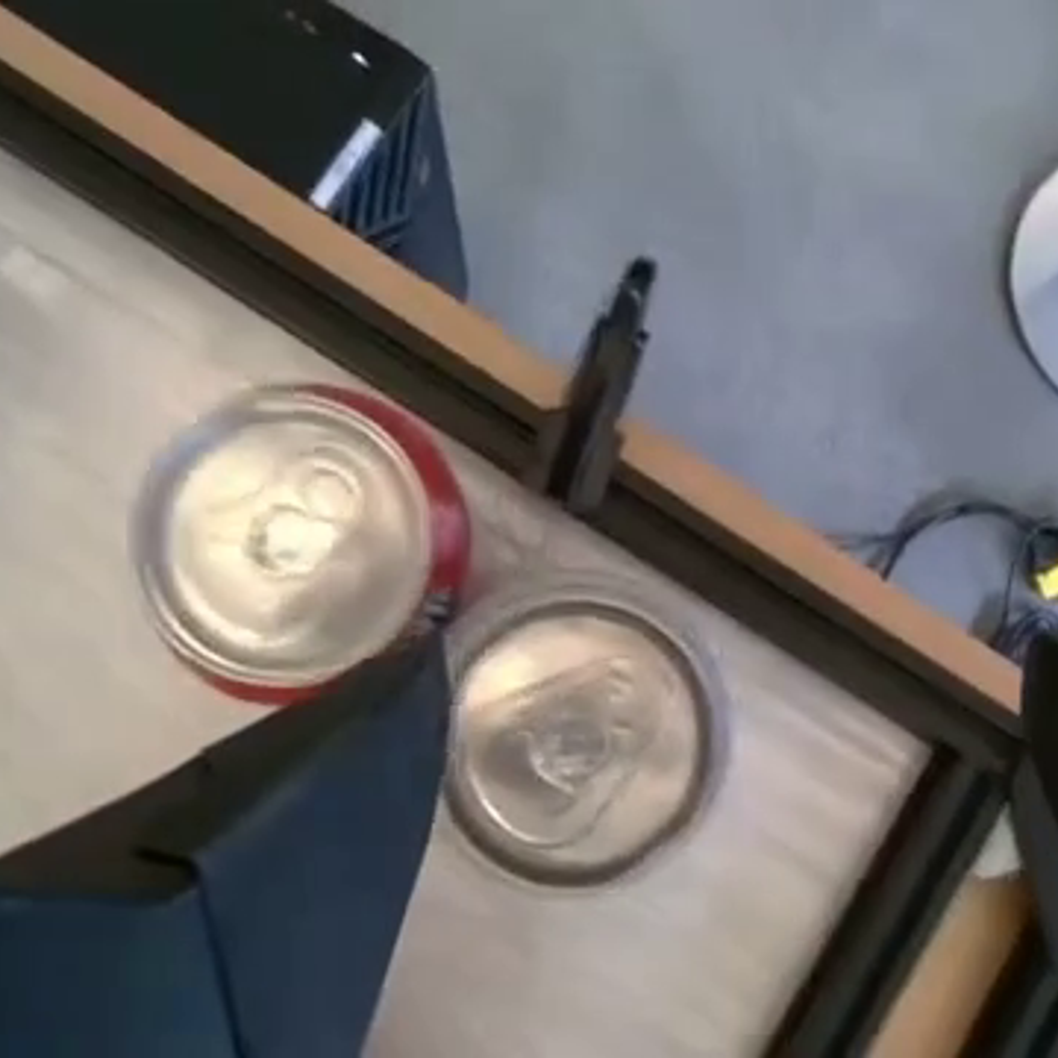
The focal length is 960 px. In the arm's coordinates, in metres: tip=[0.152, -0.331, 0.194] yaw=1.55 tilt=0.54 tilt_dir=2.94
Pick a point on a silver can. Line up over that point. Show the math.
Silver can: at (577, 739)
Where the gripper would land: (607, 697)
Gap right in the picture ~ -0.010 m
Gap up in the picture ~ -0.013 m
Picture right, in the arm's axes = (cos(yaw), sin(yaw)) = (cos(1.55), sin(1.55)) = (0.021, 1.000)
Picture up, in the arm's axes = (-sin(yaw), cos(yaw)) = (-1.000, 0.021)
Move = gap right * picture right + gap up * picture up = -0.010 * (0.021, 1.000) + (-0.013) * (-1.000, 0.021) = (0.013, -0.010) m
Target = tip + move = (0.152, -0.331) + (0.013, -0.010) = (0.165, -0.341) m
Length of the move = sqrt(0.013**2 + (-0.010)**2) = 0.016 m
Lined up to begin with (within 0.02 m)? 0.016 < 0.02, so yes
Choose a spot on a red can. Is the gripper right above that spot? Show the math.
Red can: at (301, 542)
Where the gripper would land: (607, 697)
Gap right in the picture ~ -0.068 m
Gap up in the picture ~ 0.029 m
Picture right, in the arm's axes = (cos(yaw), sin(yaw)) = (cos(1.55), sin(1.55)) = (0.021, 1.000)
Picture up, in the arm's axes = (-sin(yaw), cos(yaw)) = (-1.000, 0.021)
Move = gap right * picture right + gap up * picture up = -0.068 * (0.021, 1.000) + 0.029 * (-1.000, 0.021) = (-0.030, -0.067) m
Target = tip + move = (0.152, -0.331) + (-0.030, -0.067) = (0.122, -0.398) m
Length of the move = sqrt((-0.030)**2 + (-0.067)**2) = 0.073 m
Lined up (within 0.02 m)? 0.073 >= 0.02, so no
